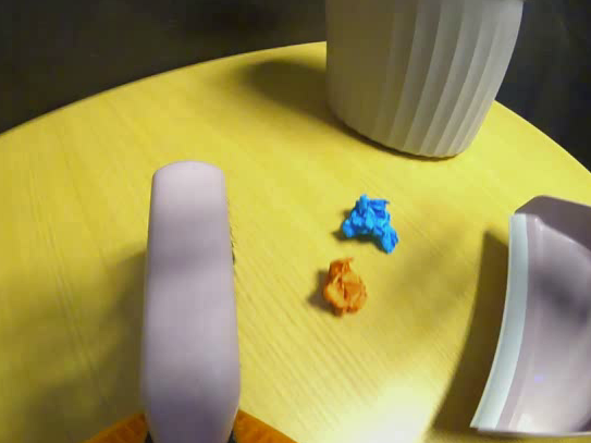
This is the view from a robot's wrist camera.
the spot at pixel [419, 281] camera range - 244 mm
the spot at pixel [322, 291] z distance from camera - 227 mm
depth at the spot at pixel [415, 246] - 266 mm
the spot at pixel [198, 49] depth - 431 mm
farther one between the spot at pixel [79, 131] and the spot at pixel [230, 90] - the spot at pixel [230, 90]
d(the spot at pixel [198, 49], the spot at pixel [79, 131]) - 225 mm
